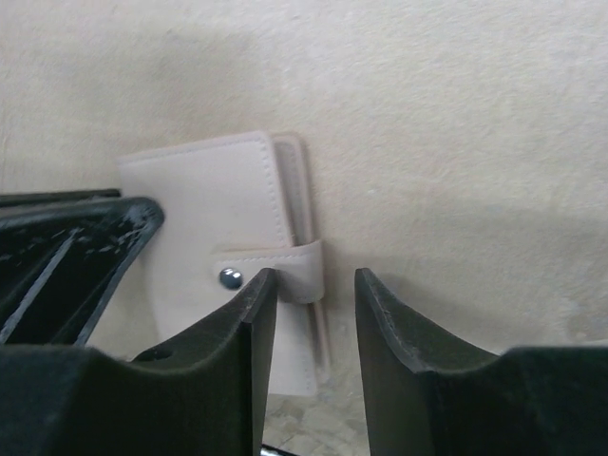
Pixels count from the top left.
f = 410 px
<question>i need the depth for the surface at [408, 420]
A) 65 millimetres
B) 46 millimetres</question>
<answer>A</answer>
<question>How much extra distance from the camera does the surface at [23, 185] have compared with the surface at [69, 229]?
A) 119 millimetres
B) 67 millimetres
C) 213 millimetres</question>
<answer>B</answer>
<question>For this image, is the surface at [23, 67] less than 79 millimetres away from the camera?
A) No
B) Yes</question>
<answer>A</answer>
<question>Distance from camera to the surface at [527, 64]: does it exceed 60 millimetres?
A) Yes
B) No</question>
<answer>A</answer>
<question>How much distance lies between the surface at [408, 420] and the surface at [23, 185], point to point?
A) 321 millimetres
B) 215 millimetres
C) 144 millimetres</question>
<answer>B</answer>
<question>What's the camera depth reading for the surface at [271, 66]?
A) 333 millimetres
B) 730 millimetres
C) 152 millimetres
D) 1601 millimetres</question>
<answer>C</answer>
